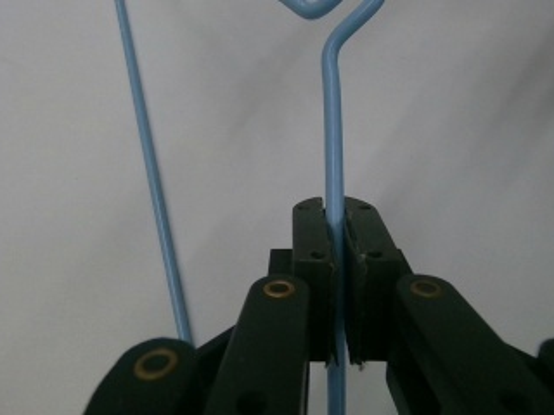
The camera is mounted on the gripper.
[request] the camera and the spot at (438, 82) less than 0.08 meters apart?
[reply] No
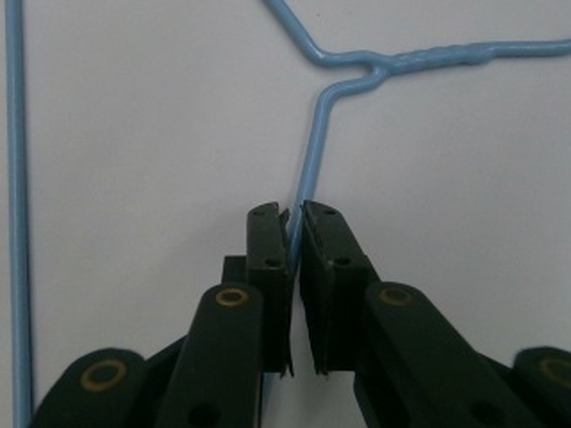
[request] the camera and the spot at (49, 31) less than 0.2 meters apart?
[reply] Yes
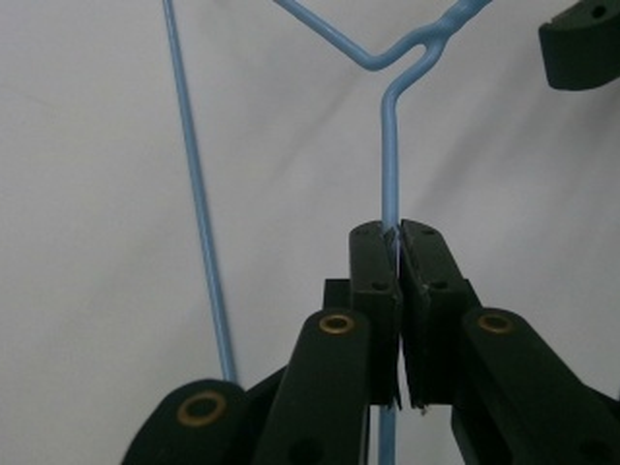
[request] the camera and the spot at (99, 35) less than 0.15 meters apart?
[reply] No
